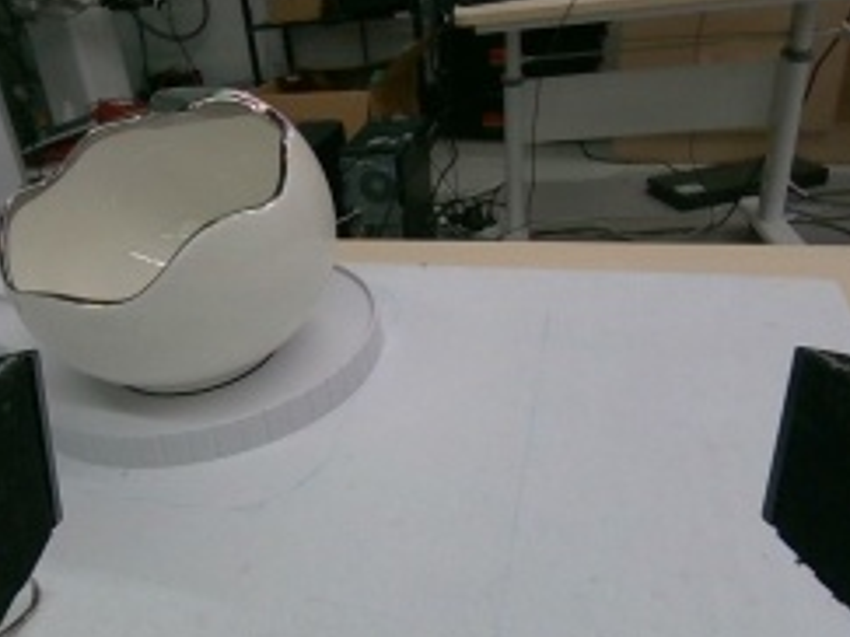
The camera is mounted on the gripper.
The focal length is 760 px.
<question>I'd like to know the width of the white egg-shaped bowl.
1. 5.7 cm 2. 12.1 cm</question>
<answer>2. 12.1 cm</answer>
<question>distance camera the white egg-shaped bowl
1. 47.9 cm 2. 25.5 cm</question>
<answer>2. 25.5 cm</answer>
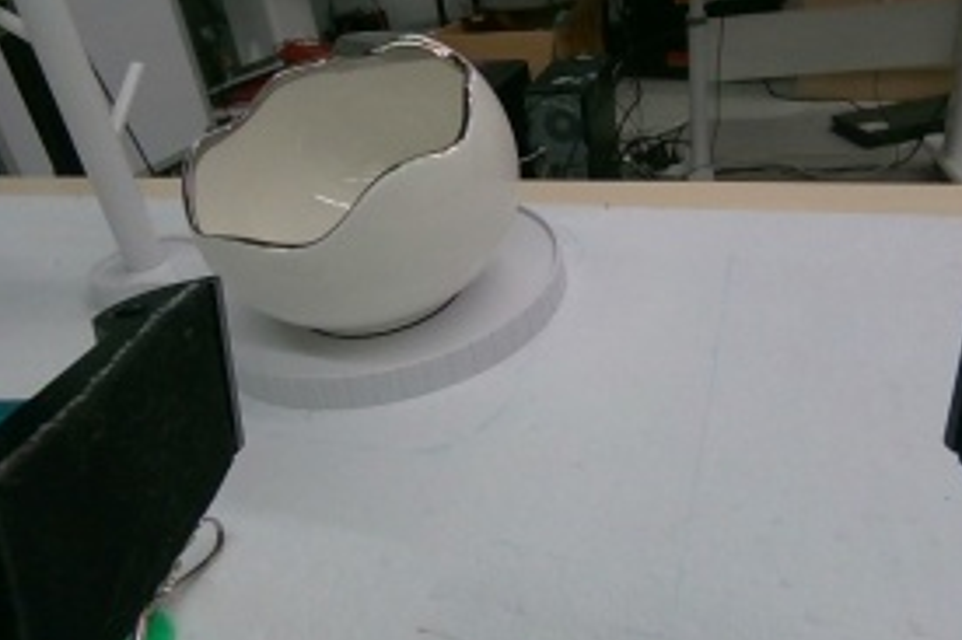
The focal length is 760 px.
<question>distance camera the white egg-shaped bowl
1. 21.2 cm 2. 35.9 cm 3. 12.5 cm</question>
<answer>2. 35.9 cm</answer>
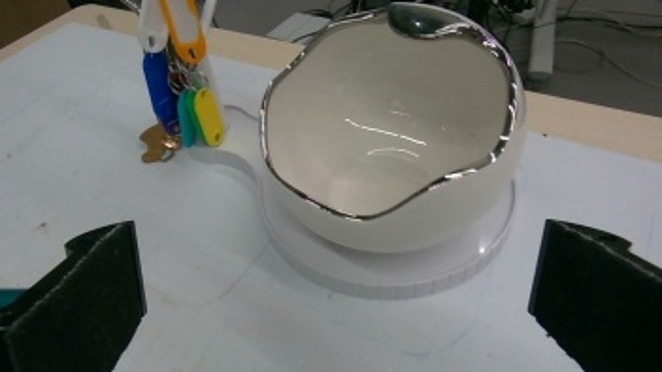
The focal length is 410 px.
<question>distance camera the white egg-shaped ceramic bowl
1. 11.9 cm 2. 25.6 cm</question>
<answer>2. 25.6 cm</answer>
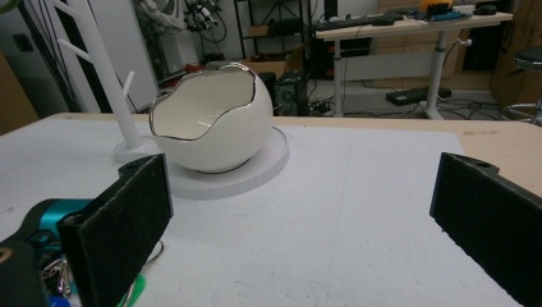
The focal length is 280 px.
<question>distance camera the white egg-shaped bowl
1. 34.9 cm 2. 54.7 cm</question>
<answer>1. 34.9 cm</answer>
